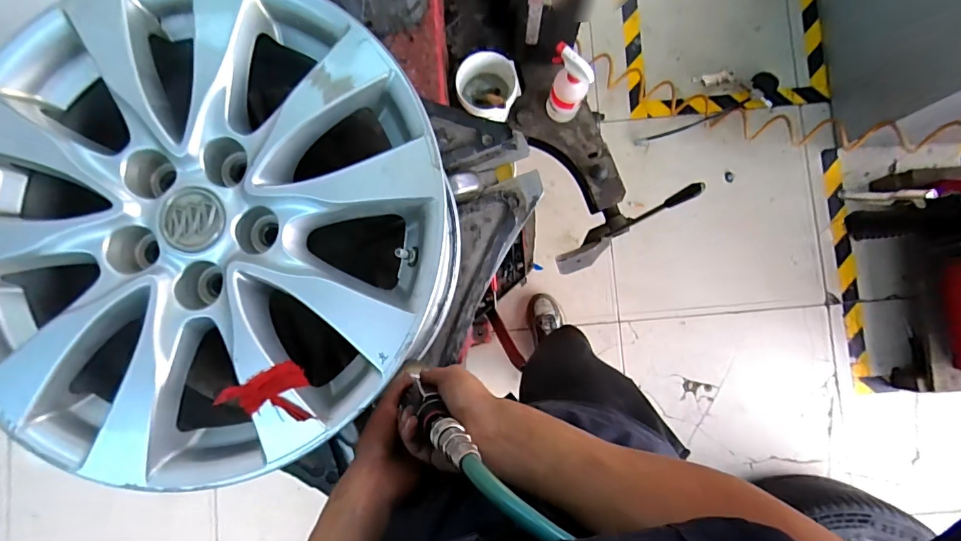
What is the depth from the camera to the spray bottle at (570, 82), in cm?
95.8
